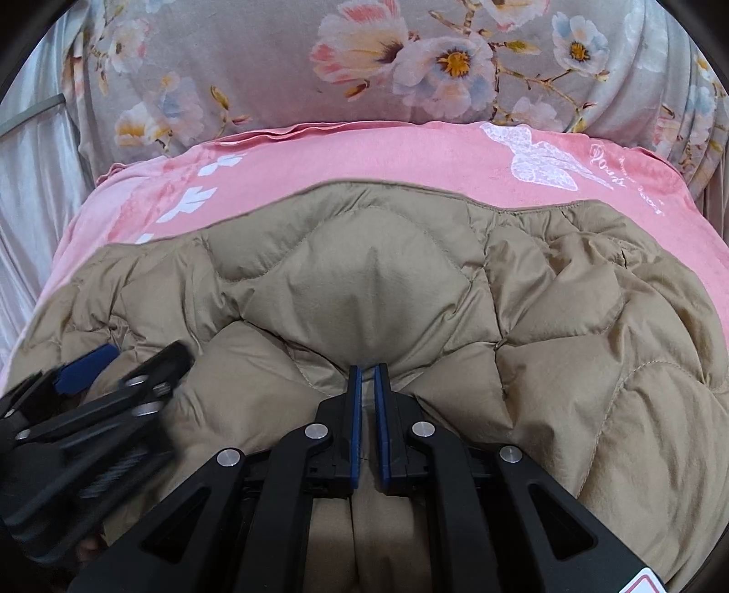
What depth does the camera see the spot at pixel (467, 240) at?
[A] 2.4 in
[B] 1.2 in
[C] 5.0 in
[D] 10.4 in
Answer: [C] 5.0 in
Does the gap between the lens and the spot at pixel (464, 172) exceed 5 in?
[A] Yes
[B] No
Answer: [A] Yes
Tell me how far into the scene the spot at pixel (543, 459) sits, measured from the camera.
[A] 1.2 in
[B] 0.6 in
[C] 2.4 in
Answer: [C] 2.4 in
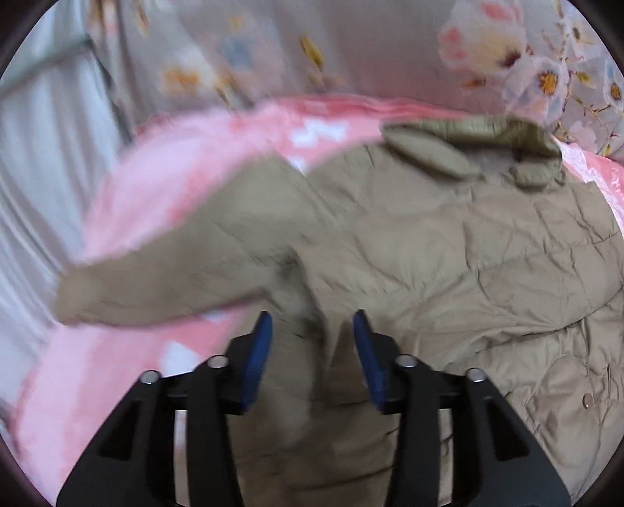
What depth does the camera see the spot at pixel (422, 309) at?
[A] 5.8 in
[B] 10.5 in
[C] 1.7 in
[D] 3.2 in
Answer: [A] 5.8 in
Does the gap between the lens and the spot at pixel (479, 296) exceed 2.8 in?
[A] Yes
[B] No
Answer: [A] Yes
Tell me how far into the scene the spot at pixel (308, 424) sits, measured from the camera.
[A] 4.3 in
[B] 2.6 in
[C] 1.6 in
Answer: [A] 4.3 in
